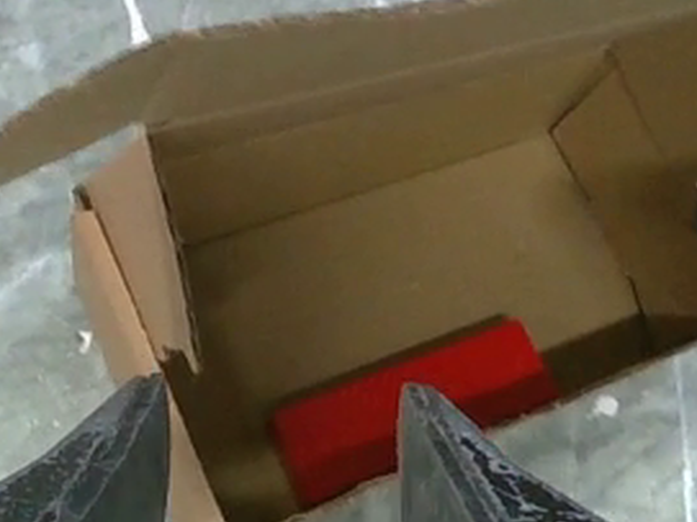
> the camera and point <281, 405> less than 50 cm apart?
yes
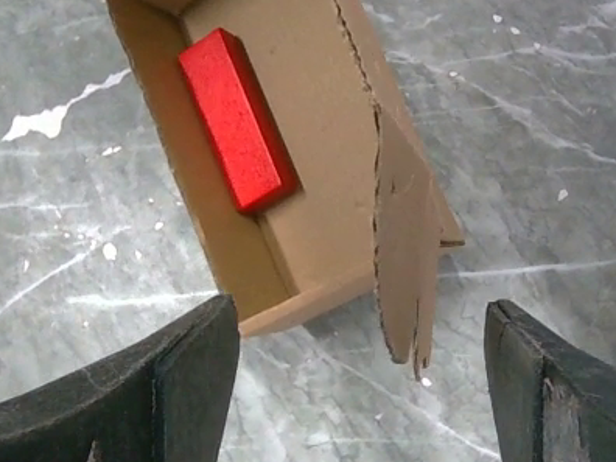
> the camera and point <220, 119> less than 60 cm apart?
yes
